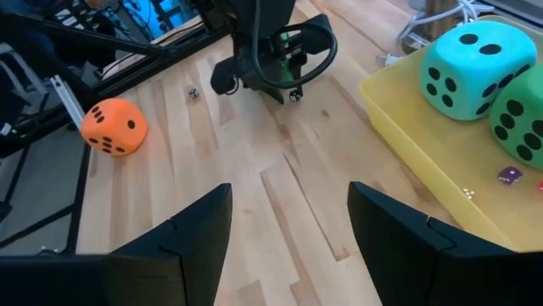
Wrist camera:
Down or up in the picture: which way must the bright green die seen at 517,107 go to end up at the small purple die seen at 510,175? Format: JSON
Answer: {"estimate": "down"}
is the robot's gripper to the right of the small purple die seen at 510,175? Format: JSON
Answer: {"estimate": false}
Answer right or left: which side of the tray seen at 450,150 is the gripper on in the image? Format: JSON
Answer: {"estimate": "left"}
Toward the bright green die seen at 517,107, how far does the tray seen at 450,150 need to go in each camera direction: left/right, up/down, forward/back? I need it in cm. Positive means right and up and forward. Format: JSON
Answer: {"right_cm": 2.1, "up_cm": 3.9, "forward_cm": -6.6}
